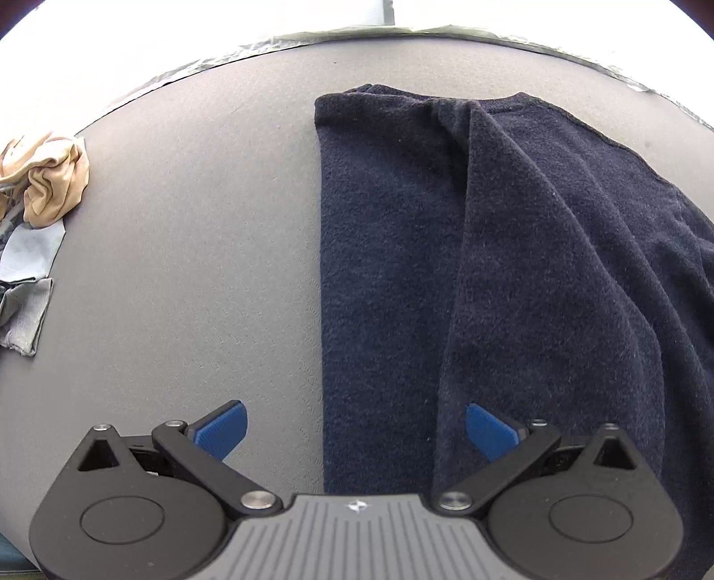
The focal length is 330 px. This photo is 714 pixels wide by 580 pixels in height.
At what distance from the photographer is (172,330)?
241mm

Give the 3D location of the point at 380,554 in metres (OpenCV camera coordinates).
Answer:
(0.004, 0.039, 0.047)

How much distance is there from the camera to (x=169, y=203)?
0.286 metres

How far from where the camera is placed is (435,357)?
0.204 metres

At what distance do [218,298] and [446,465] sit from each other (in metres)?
0.200

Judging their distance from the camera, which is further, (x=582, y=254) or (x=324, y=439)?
(x=324, y=439)

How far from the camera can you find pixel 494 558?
4.3cm

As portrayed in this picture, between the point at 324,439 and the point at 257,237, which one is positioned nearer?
the point at 324,439

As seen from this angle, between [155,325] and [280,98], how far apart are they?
0.945 ft

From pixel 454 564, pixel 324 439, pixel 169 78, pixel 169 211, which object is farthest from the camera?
pixel 169 78

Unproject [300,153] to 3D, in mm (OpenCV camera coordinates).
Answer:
(-52, -162, 283)

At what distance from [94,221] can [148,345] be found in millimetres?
214

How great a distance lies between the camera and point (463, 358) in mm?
177

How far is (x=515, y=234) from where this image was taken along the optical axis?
17.1 cm

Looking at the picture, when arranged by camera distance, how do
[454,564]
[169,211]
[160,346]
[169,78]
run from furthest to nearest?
[169,78] > [169,211] > [160,346] > [454,564]

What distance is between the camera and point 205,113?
332 millimetres

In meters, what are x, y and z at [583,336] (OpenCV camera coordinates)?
(0.125, 0.006, 0.152)

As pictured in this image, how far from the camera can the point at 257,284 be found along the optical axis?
24.4 centimetres

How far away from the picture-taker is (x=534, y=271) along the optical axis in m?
0.165

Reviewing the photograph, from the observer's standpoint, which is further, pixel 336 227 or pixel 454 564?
pixel 336 227

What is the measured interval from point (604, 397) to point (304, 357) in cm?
19.0

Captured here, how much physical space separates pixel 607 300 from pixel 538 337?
4.8 centimetres

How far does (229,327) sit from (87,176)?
0.371 meters
